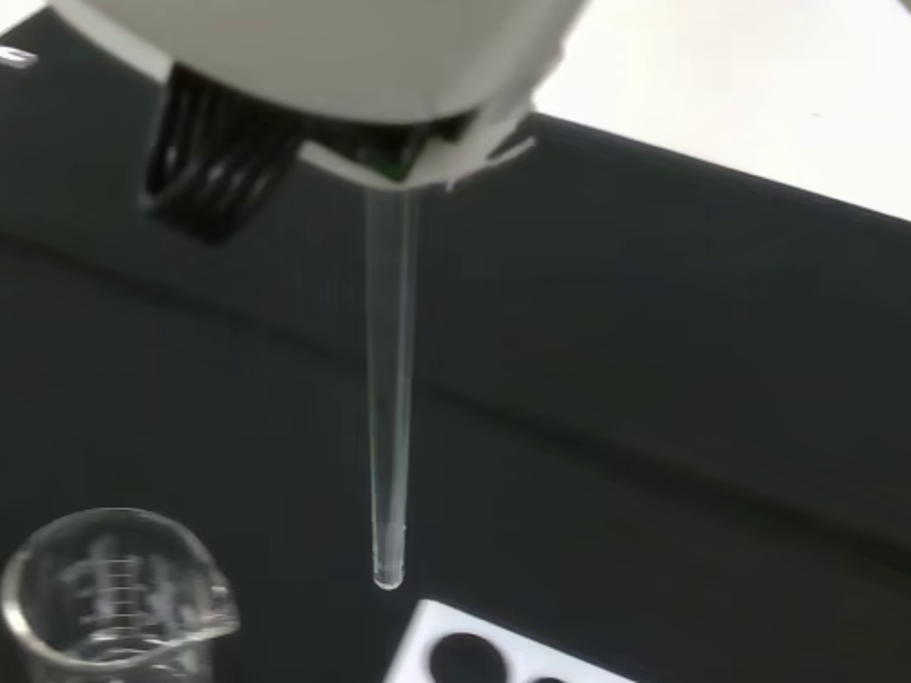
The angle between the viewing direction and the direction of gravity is 50 deg.
